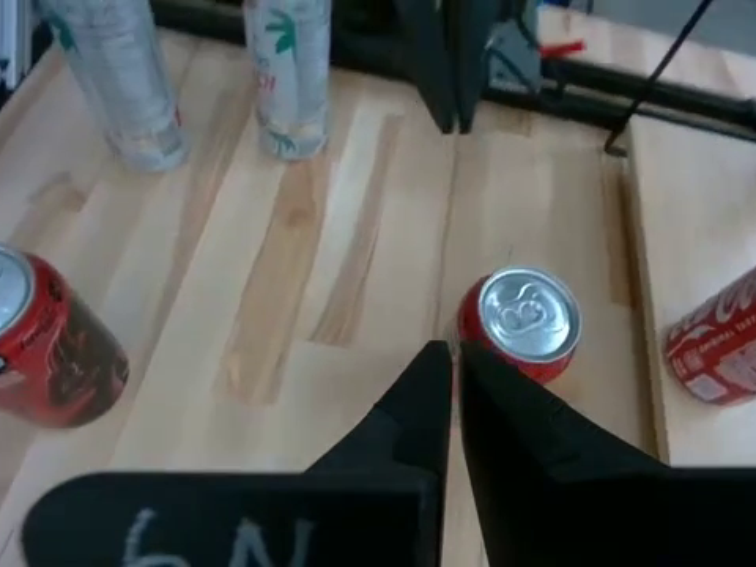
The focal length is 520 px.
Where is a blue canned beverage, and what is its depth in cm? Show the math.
Pixel: (282, 57)
Edge pixels: (257, 80), (328, 80)
Apparent span = 328 - 257 = 71 px
Actual span ≈ 5.0 cm
Distance from the camera = focal length × actual span / apparent span = 520 × 5.0 / 71 = 36.6 cm
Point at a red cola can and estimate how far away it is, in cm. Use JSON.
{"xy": [13, 340], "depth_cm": 21.8}
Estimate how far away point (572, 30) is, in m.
0.592
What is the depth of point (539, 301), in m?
0.264
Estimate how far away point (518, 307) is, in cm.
26.0
